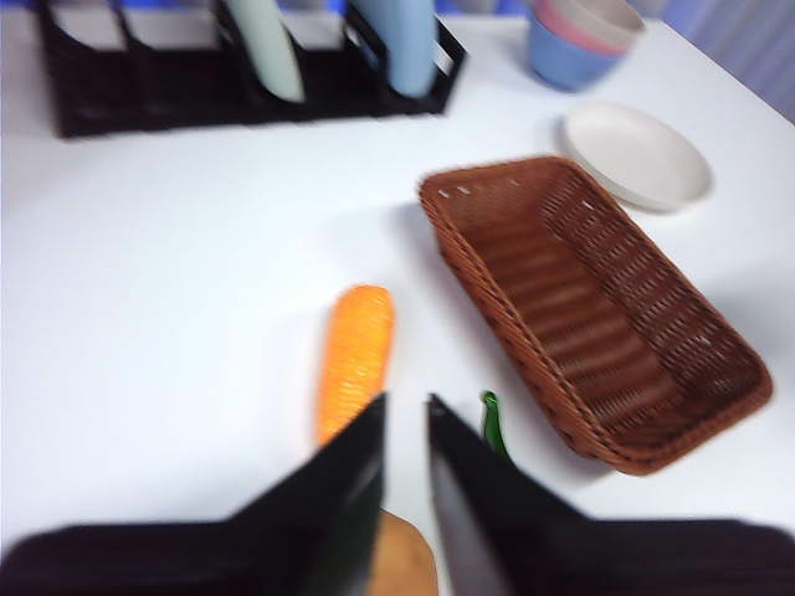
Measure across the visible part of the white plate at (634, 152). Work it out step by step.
Real size: about 19.3 cm
Edges: (574, 106), (693, 201)
Apparent size = sqrt((693 - 574)^2 + (201 - 106)^2) = 152 px
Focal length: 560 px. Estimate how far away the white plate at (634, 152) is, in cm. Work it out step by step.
Depth = focal length * real size / apparent size = 560 * 19.3 / 152 = 71.1 cm
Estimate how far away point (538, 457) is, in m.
0.417
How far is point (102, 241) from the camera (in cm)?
43.9
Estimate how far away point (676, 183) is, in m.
0.693
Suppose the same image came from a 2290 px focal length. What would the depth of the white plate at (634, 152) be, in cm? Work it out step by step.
Depth = focal length * real size / apparent size = 2290 * 19.3 / 152 = 290.8 cm
